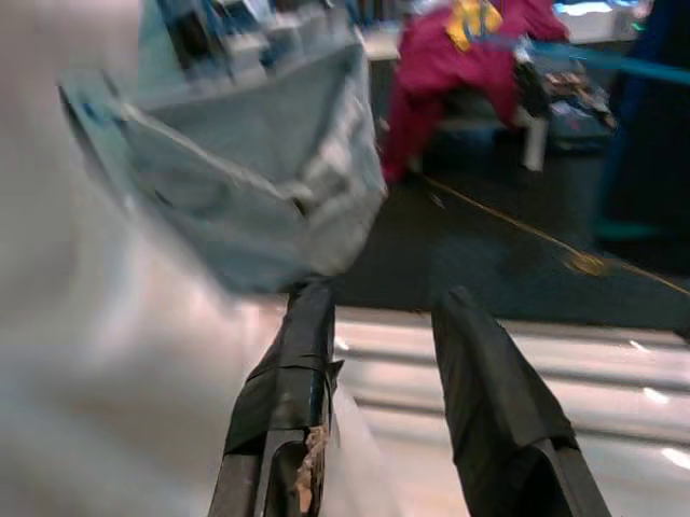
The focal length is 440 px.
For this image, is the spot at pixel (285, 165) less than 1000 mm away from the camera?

Yes

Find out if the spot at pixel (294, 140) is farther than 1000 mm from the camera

No

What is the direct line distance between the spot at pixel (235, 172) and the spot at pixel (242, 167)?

Best guess: 28 mm.

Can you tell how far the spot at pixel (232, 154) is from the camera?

495 mm or so.

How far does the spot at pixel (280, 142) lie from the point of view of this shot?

The spot at pixel (280, 142) sits about 517 mm away.

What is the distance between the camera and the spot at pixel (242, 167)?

That's 507 mm.

